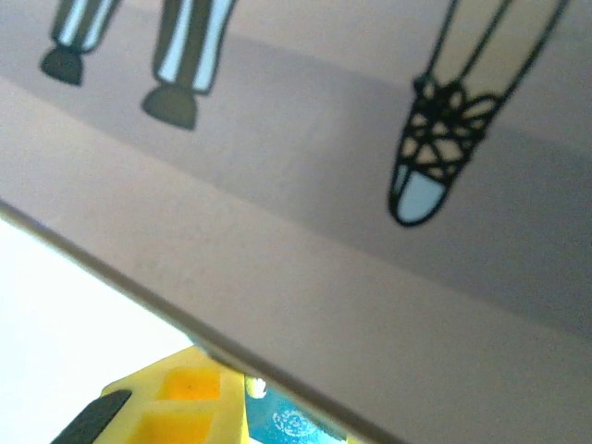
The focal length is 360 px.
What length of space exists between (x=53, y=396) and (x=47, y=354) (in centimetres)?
1.9

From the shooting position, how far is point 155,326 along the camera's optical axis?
14.1cm

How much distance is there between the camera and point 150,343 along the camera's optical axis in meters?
0.143

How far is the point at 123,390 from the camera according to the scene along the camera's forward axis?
6.1cm

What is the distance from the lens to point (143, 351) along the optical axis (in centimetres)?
14.4

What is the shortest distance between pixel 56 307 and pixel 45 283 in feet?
0.040

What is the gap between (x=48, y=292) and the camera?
160mm

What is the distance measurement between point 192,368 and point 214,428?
0.056 ft

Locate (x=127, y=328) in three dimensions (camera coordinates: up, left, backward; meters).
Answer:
(-0.044, 0.067, -0.146)

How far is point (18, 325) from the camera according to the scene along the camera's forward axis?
0.168 metres

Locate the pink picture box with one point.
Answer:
[371, 184]

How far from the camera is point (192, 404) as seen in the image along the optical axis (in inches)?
2.34

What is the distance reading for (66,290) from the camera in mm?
156

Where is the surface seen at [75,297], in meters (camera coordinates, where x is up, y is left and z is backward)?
(-0.033, 0.094, -0.155)
